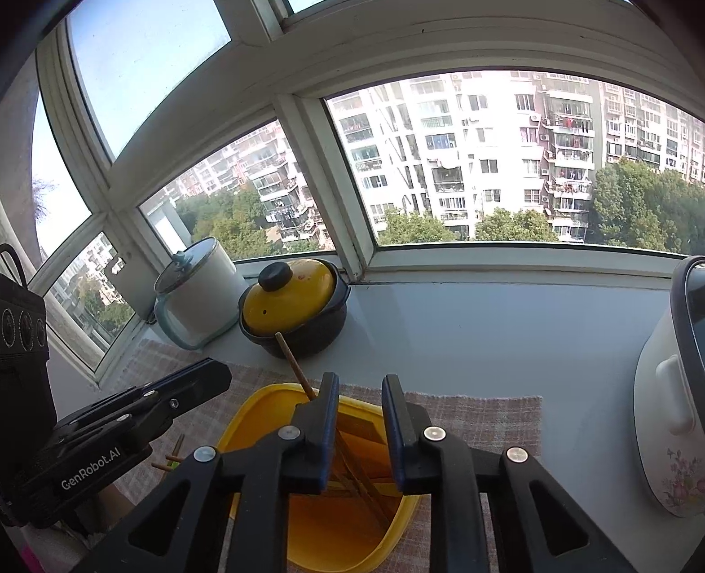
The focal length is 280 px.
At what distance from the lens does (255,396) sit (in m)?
0.197

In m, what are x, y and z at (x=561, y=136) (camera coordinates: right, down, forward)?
(0.282, -0.213, 0.255)

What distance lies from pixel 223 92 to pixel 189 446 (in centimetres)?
54.2

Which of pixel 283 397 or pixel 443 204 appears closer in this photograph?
pixel 283 397

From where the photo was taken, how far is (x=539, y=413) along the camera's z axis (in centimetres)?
21.8

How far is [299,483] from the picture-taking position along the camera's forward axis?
0.197ft

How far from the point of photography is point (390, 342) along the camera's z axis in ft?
1.223

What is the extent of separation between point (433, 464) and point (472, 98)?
0.389 m

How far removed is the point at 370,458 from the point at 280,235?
0.476 metres

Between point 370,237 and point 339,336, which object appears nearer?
point 339,336

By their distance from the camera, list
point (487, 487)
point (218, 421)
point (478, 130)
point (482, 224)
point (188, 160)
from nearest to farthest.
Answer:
point (487, 487)
point (478, 130)
point (218, 421)
point (482, 224)
point (188, 160)

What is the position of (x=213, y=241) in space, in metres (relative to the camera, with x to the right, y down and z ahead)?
(-0.272, -0.092, 0.493)

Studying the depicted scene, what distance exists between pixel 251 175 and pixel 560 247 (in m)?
0.568

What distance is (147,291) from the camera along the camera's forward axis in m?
0.729

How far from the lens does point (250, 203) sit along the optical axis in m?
0.531

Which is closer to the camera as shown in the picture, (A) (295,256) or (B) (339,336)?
(B) (339,336)

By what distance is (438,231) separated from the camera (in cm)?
44.4

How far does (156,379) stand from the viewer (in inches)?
18.77

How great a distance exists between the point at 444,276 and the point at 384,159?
0.209 meters

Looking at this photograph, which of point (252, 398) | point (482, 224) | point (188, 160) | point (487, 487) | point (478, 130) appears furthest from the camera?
point (188, 160)

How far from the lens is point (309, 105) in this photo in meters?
0.323

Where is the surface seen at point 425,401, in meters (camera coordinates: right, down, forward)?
(0.083, 0.129, 0.287)

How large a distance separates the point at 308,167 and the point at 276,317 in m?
0.220
